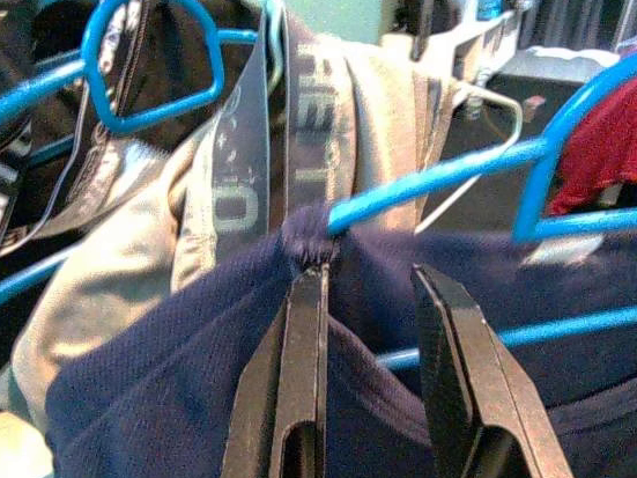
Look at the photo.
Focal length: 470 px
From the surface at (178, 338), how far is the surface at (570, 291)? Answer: 12.9cm
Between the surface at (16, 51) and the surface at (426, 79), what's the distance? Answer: 21.8cm
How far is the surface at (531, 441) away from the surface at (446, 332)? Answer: 2.2cm
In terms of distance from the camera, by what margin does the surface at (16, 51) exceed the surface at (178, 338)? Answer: 12.8cm
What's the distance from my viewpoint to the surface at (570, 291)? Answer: 16.1cm
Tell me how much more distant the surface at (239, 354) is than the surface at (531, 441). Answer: 5.4cm
